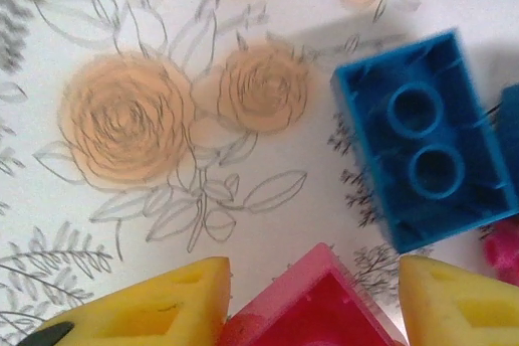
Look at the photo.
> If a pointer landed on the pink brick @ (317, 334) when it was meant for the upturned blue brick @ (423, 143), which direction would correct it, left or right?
right
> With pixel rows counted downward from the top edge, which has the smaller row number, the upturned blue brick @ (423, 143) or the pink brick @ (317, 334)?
the upturned blue brick
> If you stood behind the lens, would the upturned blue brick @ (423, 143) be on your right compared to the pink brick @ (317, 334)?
yes
